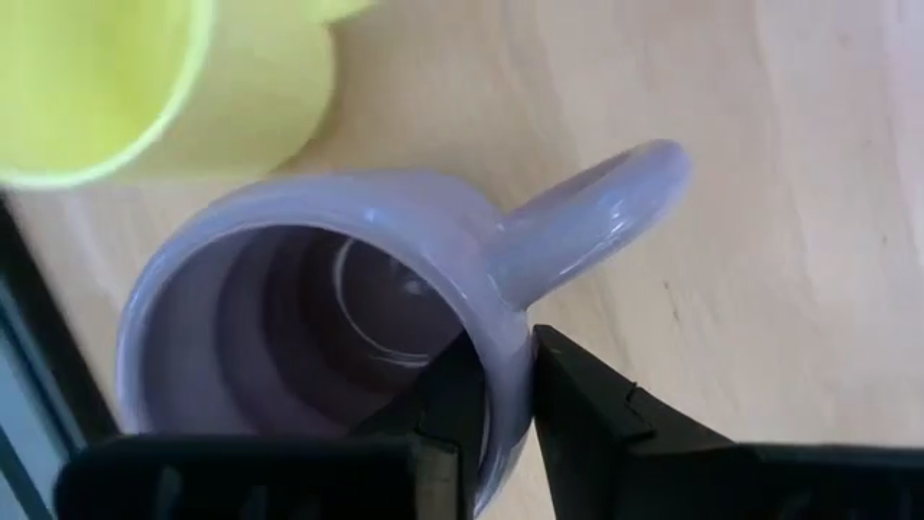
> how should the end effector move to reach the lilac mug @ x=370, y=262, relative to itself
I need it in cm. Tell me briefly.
Should be 4.3 cm left, 0.3 cm up and 5.2 cm forward.
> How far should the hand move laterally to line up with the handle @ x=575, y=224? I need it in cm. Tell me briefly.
1.3 cm right, more or less.
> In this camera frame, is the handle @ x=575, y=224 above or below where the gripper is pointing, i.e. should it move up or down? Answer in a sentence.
The gripper should go up.
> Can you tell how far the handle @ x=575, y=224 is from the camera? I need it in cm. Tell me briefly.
Approximately 10.1 cm.
